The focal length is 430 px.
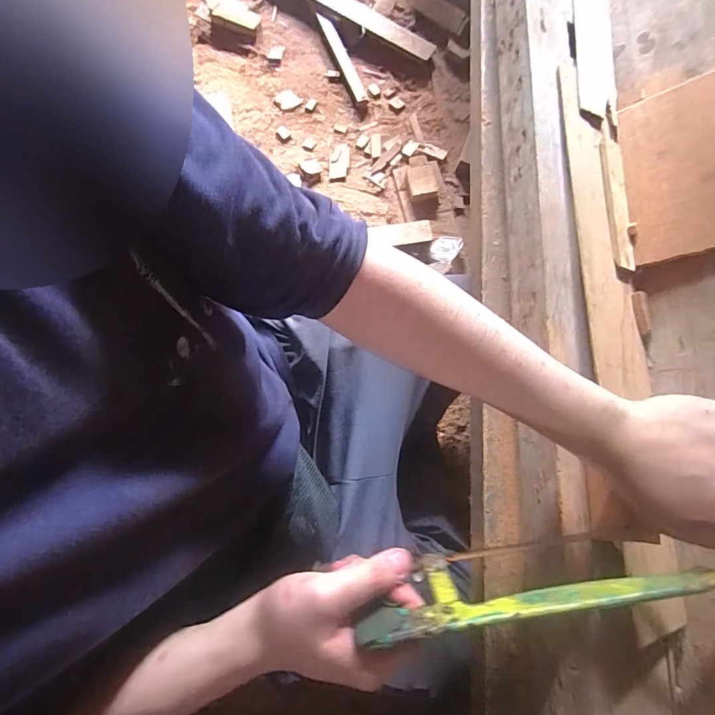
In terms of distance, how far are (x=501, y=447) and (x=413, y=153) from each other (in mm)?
658

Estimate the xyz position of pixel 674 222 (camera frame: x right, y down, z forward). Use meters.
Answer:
(0.349, -0.148, 0.467)

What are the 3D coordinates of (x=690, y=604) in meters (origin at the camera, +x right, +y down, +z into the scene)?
(0.336, 0.250, 0.423)

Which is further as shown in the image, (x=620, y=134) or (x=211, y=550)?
(x=620, y=134)

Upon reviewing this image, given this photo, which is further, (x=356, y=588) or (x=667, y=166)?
(x=667, y=166)

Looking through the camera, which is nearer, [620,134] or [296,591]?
[296,591]

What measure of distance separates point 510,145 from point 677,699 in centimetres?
61.5

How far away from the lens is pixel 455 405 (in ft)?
2.489

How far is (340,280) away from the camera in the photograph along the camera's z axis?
0.318 metres

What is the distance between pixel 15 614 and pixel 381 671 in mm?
207

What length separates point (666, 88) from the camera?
1.643 ft

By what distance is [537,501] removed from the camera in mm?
422

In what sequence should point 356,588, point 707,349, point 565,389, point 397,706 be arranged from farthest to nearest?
1. point 397,706
2. point 707,349
3. point 565,389
4. point 356,588

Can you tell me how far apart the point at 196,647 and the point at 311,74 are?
103.9 cm

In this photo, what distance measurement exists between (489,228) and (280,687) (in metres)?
0.753

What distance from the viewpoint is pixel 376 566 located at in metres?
0.282

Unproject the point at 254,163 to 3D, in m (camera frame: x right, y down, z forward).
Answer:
(-0.063, -0.121, 0.267)

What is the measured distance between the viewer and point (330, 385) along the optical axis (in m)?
0.511

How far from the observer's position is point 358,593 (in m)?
0.273

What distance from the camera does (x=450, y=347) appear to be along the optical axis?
0.326 meters

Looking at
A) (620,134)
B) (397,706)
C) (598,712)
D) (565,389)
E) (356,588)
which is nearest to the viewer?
(356,588)

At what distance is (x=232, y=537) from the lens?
0.350 meters

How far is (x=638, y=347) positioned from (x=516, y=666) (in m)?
0.358
